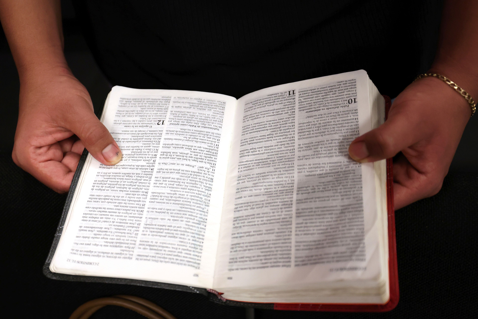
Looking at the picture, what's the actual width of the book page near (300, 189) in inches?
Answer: 4.9
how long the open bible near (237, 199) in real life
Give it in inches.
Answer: 10.9
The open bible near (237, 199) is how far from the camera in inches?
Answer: 13.8
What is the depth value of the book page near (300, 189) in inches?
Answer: 13.1
